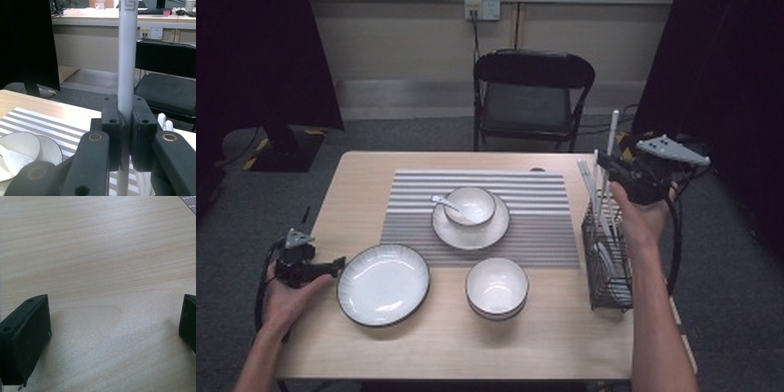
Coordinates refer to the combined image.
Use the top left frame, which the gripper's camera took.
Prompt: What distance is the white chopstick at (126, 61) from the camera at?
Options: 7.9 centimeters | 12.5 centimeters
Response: 7.9 centimeters

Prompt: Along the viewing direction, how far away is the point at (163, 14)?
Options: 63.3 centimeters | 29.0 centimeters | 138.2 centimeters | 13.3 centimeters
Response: 138.2 centimeters

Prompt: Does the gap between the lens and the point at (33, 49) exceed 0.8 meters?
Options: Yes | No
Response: Yes

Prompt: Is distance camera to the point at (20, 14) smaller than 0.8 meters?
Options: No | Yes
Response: No

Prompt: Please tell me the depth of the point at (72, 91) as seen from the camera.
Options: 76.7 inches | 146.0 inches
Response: 76.7 inches

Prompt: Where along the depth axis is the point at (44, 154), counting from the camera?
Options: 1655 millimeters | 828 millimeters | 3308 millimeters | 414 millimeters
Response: 414 millimeters

